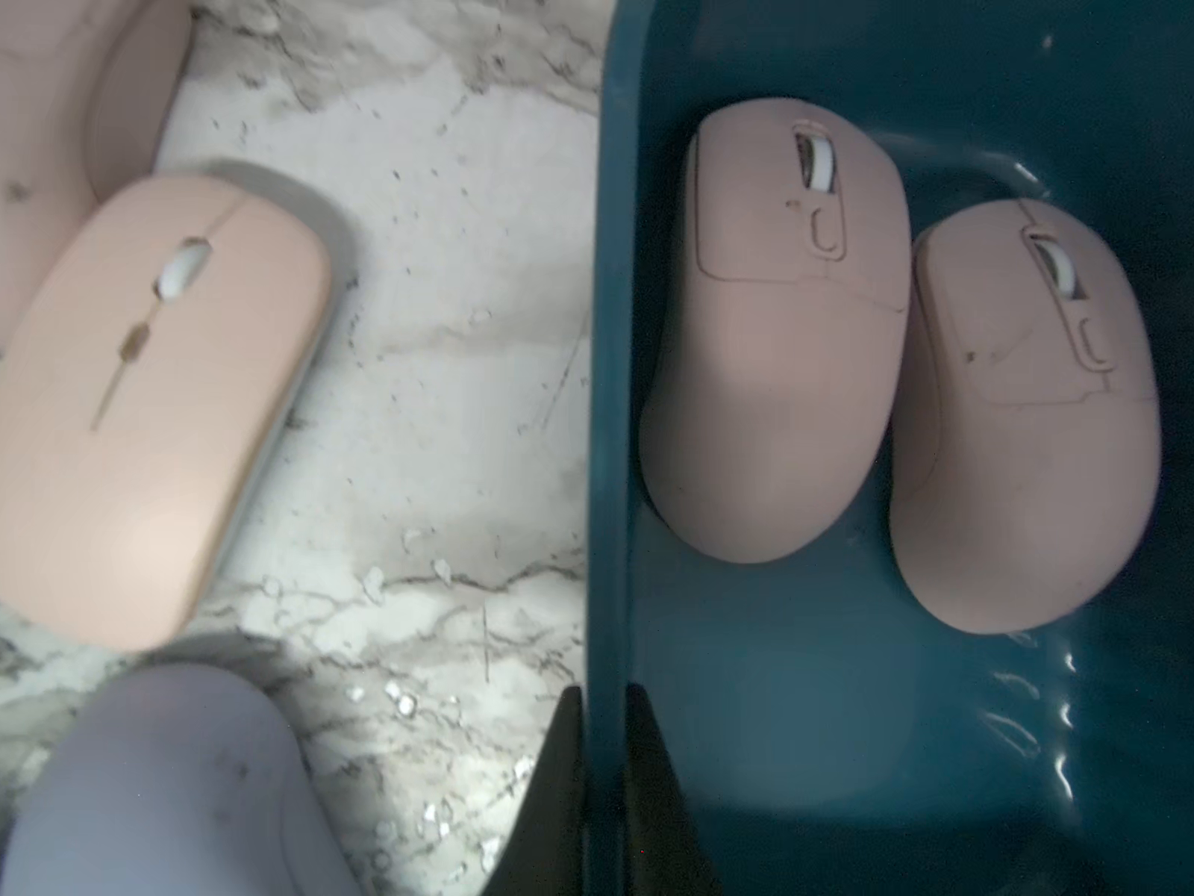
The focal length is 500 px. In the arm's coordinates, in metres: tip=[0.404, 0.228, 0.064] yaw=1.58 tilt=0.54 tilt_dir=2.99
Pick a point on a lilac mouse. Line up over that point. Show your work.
Lilac mouse: at (158, 775)
Where the gripper would land: (614, 724)
Offset right in the picture ~ -0.105 m
Offset up in the picture ~ -0.024 m
Picture right, in the arm's axes = (cos(yaw), sin(yaw)) = (cos(1.58), sin(1.58)) = (-0.009, 1.000)
Picture up, in the arm's axes = (-sin(yaw), cos(yaw)) = (-1.000, -0.009)
Move = offset right * picture right + offset up * picture up = -0.105 * (-0.009, 1.000) + (-0.024) * (-1.000, -0.009) = (0.025, -0.105) m
Target = tip + move = (0.404, 0.228) + (0.025, -0.105) = (0.429, 0.123) m
Distance to move = sqrt(0.025**2 + (-0.105)**2) = 0.108 m
Lined up before moving (within 0.02 m)? 0.108 >= 0.02, so no
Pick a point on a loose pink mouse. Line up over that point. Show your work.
Loose pink mouse: at (142, 404)
Where the gripper would land: (614, 724)
Offset right in the picture ~ -0.104 m
Offset up in the picture ~ 0.058 m
Picture right, in the arm's axes = (cos(yaw), sin(yaw)) = (cos(1.58), sin(1.58)) = (-0.009, 1.000)
Picture up, in the arm's axes = (-sin(yaw), cos(yaw)) = (-1.000, -0.009)
Move = offset right * picture right + offset up * picture up = -0.104 * (-0.009, 1.000) + 0.058 * (-1.000, -0.009) = (-0.057, -0.105) m
Target = tip + move = (0.404, 0.228) + (-0.057, -0.105) = (0.347, 0.123) m
Distance to move = sqrt((-0.057)**2 + (-0.105)**2) = 0.119 m
Lined up before moving (within 0.02 m)? 0.119 >= 0.02, so no
